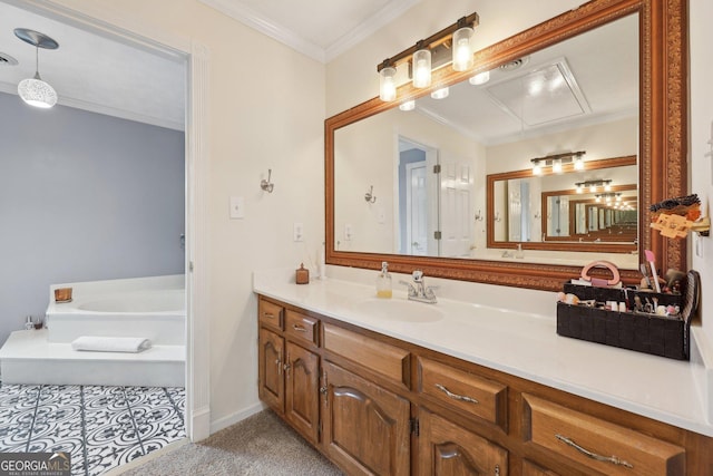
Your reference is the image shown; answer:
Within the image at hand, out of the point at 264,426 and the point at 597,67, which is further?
the point at 264,426

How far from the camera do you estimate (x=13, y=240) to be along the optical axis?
2.73 m

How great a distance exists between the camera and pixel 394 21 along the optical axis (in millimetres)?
1768

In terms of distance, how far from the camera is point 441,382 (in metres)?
0.95

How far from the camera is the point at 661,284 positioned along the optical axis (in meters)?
0.91

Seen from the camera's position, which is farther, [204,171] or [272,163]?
[272,163]

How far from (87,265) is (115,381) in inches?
56.1

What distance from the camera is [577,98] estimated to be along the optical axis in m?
1.19

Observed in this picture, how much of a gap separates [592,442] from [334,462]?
41.9 inches

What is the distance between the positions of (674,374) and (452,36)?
58.3 inches

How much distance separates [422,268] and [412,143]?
736 mm

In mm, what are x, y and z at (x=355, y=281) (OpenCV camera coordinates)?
(-4, 294, 2043)

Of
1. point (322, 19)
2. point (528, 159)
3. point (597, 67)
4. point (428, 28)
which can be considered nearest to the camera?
point (597, 67)

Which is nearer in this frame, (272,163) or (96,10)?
(96,10)

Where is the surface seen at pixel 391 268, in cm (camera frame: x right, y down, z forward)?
(21, 18, 183)

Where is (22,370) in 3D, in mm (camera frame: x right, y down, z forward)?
(-2520, 1001, 2277)

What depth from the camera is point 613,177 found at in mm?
1116

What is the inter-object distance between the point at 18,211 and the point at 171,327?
184cm

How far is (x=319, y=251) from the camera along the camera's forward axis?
2270 mm

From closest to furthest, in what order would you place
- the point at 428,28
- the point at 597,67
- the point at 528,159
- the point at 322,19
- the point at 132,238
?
the point at 597,67 → the point at 528,159 → the point at 428,28 → the point at 322,19 → the point at 132,238

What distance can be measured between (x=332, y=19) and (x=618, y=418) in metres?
2.27

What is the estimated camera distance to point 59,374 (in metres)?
2.29

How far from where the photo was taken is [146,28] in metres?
1.50
